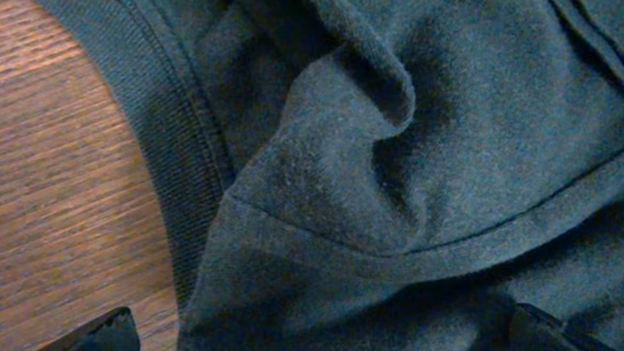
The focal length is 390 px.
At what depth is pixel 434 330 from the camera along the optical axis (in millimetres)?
101

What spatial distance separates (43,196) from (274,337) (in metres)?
0.078

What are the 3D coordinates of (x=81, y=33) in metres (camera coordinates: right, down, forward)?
(-0.067, -0.041, 0.116)

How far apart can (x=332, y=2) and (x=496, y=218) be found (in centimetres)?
7.1

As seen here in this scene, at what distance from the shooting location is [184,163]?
0.370ft

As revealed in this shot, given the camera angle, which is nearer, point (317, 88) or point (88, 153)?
point (317, 88)

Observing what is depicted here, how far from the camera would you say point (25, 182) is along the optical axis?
0.373 feet

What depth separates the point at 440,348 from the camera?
10.1 centimetres

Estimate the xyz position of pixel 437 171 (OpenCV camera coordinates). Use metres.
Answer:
(0.032, -0.001, 0.097)

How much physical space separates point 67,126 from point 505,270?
13.4cm

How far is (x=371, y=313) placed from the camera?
103mm

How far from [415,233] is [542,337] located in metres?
0.035

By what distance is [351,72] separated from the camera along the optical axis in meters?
0.099

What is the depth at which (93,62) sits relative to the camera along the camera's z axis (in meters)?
0.118

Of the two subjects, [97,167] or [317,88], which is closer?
[317,88]

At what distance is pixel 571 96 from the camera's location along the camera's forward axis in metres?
0.111

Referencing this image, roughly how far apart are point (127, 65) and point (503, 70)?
10.7 centimetres

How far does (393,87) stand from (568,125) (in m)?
0.056

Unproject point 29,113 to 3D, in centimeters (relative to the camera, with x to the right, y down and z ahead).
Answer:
(-8.3, -1.8, 11.5)

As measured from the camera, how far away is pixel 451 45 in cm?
10.4
